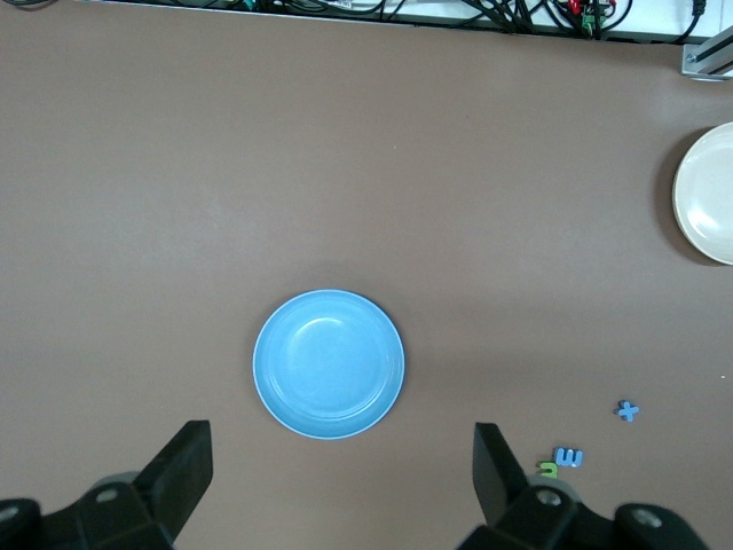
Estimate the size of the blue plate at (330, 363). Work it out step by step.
True span ≈ 20.3 cm
Opposite edges: (252, 364), (406, 364)
Span in pixels = 406 - 252 = 154 px
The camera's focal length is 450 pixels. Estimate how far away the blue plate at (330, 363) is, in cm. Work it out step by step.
Distance from the camera = focal length * true span / span in pixels = 450 * 20.3 / 154 = 59.3 cm
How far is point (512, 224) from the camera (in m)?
0.617
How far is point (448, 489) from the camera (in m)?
0.624
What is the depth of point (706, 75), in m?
0.617
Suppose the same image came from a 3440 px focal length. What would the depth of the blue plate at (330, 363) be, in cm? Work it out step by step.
Distance from the camera = focal length * true span / span in pixels = 3440 * 20.3 / 154 = 453.5 cm
